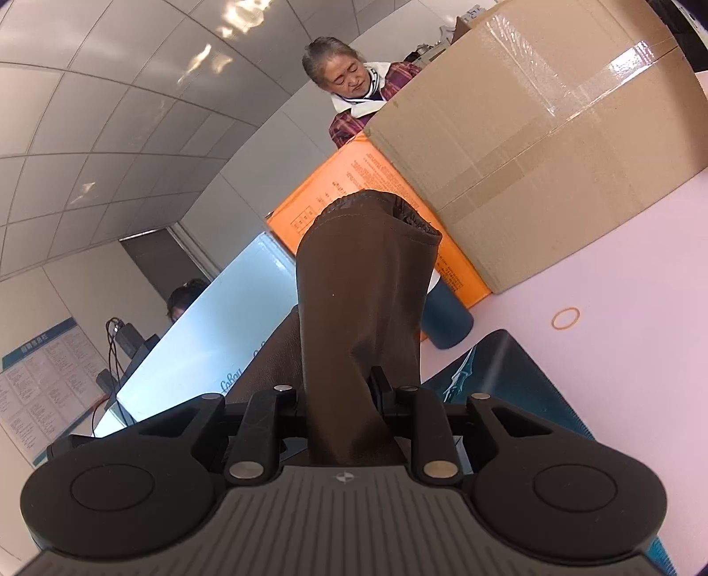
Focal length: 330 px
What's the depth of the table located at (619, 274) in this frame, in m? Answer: Depth: 0.243 m.
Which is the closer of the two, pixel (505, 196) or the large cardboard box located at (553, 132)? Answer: The large cardboard box located at (553, 132), it seems.
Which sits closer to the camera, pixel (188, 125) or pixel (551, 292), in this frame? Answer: Pixel (551, 292) sits closer.
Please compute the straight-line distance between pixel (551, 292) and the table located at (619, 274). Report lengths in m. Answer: approx 0.091 m
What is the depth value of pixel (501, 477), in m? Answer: Its depth is about 0.050 m.
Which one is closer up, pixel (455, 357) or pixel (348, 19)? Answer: Pixel (455, 357) is closest.
